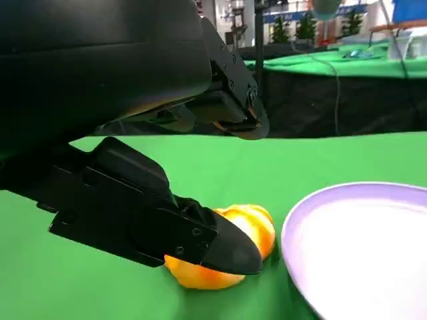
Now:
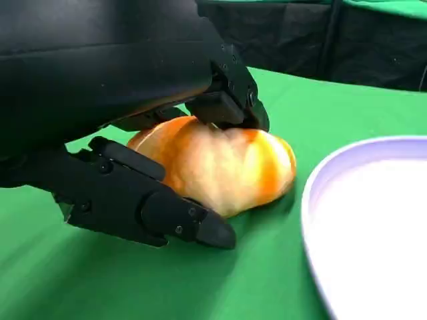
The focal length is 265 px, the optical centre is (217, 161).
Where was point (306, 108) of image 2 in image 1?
[260, 168]
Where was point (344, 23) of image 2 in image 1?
[268, 82]
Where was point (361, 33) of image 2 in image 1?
[283, 88]
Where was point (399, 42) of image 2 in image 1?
[312, 92]
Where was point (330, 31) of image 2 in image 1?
[259, 89]
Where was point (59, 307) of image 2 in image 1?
out of view
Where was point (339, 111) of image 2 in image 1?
[284, 166]
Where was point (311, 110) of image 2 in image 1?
[264, 169]
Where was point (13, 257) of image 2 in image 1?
out of view
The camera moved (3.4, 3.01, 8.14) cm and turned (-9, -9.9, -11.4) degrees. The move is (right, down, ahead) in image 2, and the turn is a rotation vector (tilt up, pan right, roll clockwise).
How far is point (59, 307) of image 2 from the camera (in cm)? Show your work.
In image 1: out of view, so can't triangulate
Estimated depth ≈ 10.7 cm
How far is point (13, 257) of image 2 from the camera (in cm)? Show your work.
In image 1: out of view, so can't triangulate
Estimated depth ≈ 12.9 cm
